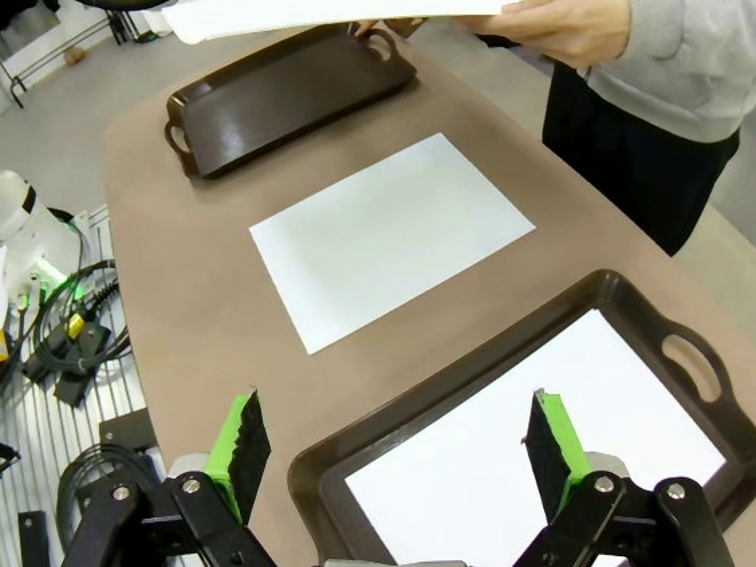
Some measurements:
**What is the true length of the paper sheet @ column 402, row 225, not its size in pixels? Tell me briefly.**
Roughly 29.1 cm at its longest.

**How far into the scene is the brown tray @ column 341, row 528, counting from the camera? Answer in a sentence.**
I'd estimate 38.7 cm.

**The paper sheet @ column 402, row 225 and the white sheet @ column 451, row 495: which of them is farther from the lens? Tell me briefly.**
Probably the paper sheet.

